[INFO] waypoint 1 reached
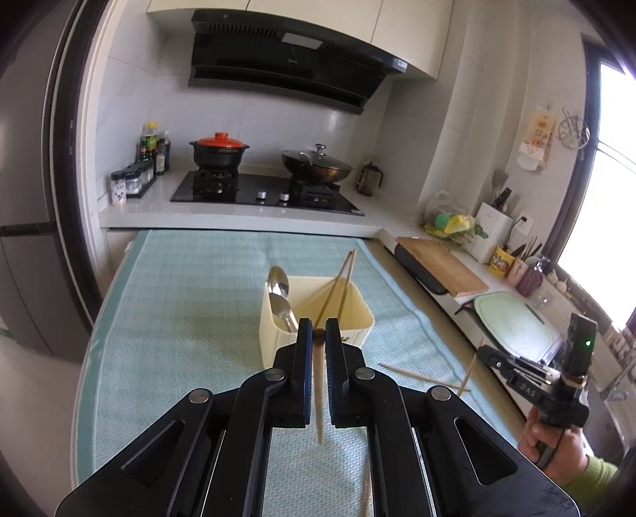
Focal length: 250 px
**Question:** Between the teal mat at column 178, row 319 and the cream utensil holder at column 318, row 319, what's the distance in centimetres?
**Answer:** 27.7 centimetres

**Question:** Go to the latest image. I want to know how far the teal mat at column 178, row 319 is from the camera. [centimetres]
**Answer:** 42.6 centimetres

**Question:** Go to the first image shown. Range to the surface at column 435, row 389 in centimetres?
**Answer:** 6.7 centimetres

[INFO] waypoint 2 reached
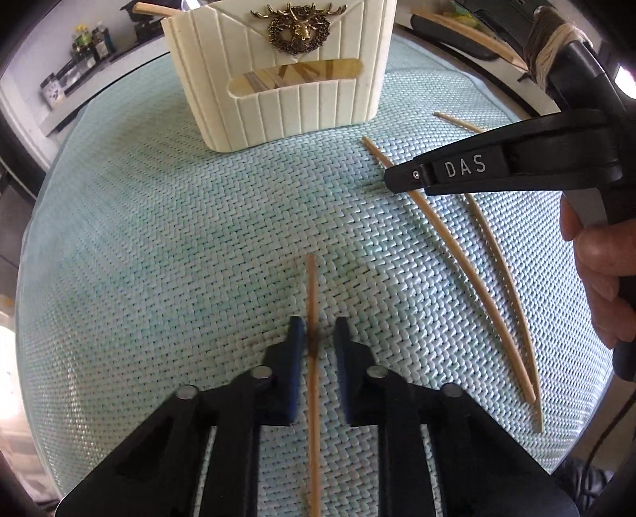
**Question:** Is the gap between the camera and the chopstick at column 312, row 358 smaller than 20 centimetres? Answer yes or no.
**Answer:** Yes

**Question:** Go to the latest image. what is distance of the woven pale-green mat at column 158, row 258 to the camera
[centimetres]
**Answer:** 14.5 centimetres

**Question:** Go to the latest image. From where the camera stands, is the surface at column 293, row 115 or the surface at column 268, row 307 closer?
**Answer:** The surface at column 268, row 307

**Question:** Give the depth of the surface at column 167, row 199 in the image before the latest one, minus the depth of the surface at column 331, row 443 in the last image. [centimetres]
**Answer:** 61.8 centimetres

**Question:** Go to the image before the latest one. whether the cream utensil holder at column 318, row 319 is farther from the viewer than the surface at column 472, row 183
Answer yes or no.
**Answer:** No

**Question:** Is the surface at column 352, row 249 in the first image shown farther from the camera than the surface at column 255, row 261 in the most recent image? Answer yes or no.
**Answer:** Yes

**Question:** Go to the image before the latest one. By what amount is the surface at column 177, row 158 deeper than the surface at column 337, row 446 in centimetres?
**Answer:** 73.2 centimetres

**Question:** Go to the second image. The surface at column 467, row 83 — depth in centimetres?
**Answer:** 25.9 centimetres

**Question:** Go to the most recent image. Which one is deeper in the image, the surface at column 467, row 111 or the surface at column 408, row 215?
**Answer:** The surface at column 467, row 111

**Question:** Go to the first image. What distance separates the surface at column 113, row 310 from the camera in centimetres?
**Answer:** 37.7 centimetres

